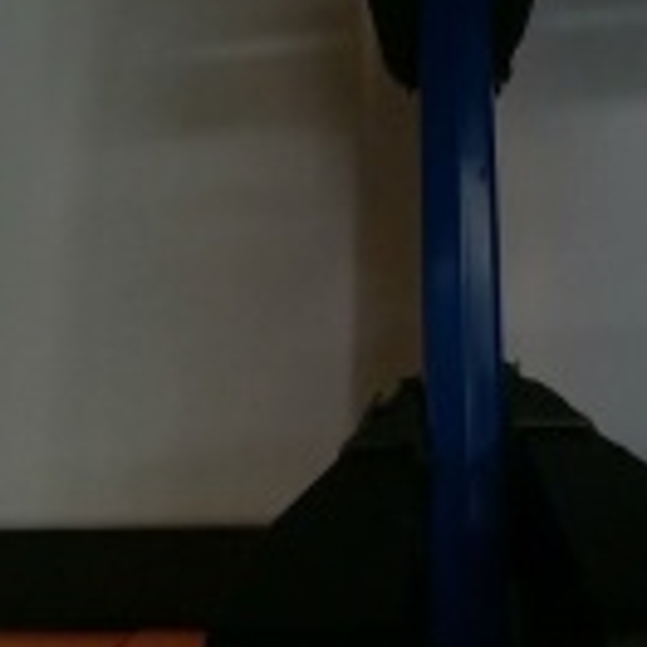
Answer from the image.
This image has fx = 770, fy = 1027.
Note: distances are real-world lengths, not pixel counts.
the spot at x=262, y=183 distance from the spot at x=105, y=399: 5.8cm
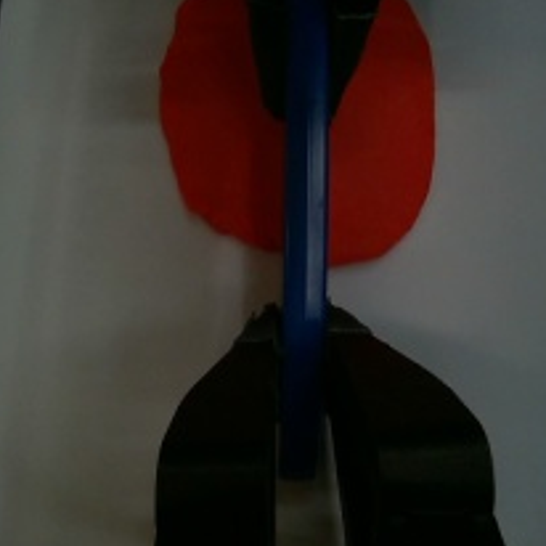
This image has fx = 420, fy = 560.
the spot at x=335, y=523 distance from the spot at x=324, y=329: 6.1cm
